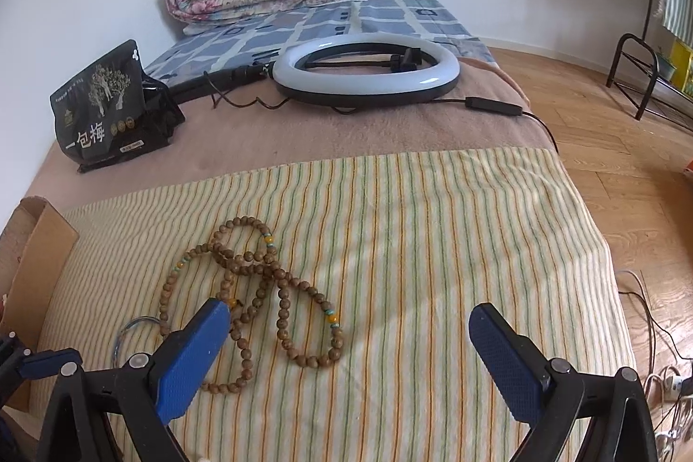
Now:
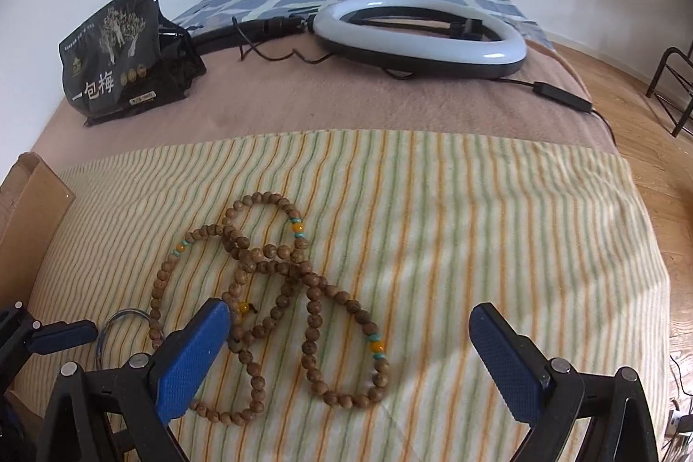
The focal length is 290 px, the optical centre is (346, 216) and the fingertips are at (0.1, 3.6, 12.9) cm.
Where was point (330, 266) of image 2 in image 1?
[295, 264]
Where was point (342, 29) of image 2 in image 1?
[296, 76]
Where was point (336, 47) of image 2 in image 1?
[292, 92]
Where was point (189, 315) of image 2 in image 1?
[190, 316]
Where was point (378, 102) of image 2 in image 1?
[327, 136]
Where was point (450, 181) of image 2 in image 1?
[385, 192]
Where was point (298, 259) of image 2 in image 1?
[269, 260]
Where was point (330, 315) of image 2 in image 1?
[297, 299]
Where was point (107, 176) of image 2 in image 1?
[108, 215]
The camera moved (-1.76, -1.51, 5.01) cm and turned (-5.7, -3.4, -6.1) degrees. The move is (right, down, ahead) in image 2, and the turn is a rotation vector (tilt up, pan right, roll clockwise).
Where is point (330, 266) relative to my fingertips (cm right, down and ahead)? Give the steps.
Match in image 1: (295, 264)
Lens distortion: small
Corrected for the turn = (295, 264) rotated by (5.7, 3.4, 6.1) degrees = (310, 230)
Parallax in y = 230 - 266 = -36 px
Pixels from centre = 230 - 216 = 14 px
Depth = (focal length * move down - pixels from centre * move ahead) / parallax = (290 * (-1.51) - 14 * 5.01) / (-36) = (-437.9 - 70.14) / (-36) = -508.04 / (-36) = 14.1 cm
Right of the camera = (x - centre x) * depth / focal length = (330 - 346) * 14.1 / 290 = -0.8 cm
Down from the camera = (y - centre y) * depth / focal length = (266 - 216) * 14.1 / 290 = 2.4 cm
Offset = (right, down, depth) - fingertips = (-0.8, 2.4, 14.1) - (0.1, 3.6, 12.9) = (-0.9, -1.2, 1.2) cm
If I closed now, would that point be between the fingertips? maybe
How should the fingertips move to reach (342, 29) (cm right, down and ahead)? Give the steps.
Match in image 1: (296, 76)
Lens distortion: too large to triangulate
Estimated depth ~ 23.6 cm
Right of the camera ~ -0.4 cm
Down from the camera ~ -18.0 cm
Offset = (right, down, depth) - fingertips = (-0.4, -18.0, 23.6) - (0.1, 3.6, 12.9) = (-0.5, -21.6, 10.7) cm
If I closed now, would that point be between the fingertips? no
